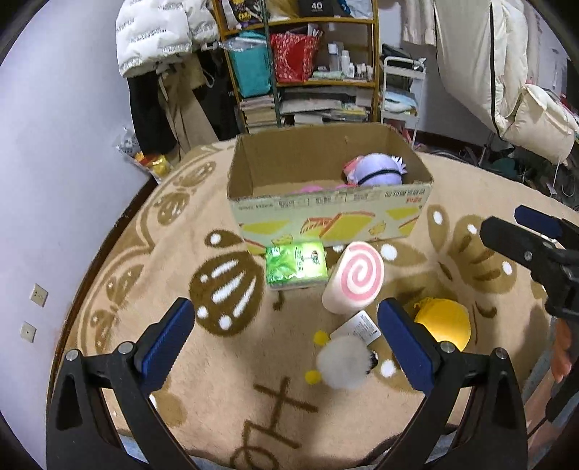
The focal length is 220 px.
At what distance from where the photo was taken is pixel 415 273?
0.889 feet

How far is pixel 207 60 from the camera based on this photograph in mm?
842

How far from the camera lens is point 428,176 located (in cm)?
23.1

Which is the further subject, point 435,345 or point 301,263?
point 301,263

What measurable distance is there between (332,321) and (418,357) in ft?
0.643

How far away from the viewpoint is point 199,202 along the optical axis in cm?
38.8

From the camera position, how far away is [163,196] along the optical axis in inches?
17.90

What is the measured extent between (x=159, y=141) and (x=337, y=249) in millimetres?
1031

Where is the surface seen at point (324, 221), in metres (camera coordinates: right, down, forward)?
(0.045, -0.017, 0.261)

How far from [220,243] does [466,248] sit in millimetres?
396

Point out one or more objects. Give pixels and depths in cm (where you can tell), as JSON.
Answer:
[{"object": "tag", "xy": [360, 327], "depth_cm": 23.7}, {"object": "cardboard box", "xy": [325, 213], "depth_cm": 25.0}, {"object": "pink swirl cushion", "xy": [356, 277], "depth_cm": 22.7}, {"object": "yellow plush", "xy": [443, 324], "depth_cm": 19.0}, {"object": "purple-headed plush", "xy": [376, 174], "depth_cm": 27.6}, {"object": "purple wall", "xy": [54, 163]}]

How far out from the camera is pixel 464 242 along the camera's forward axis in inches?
11.11

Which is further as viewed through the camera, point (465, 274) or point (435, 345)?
point (465, 274)

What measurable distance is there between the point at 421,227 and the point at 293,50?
0.914m

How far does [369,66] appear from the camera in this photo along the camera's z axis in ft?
2.564

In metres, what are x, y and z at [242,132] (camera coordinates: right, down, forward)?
(-0.242, -0.567, 1.117)

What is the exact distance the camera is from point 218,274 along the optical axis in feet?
0.986

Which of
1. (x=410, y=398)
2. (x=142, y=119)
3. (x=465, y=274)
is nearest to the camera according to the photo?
(x=410, y=398)
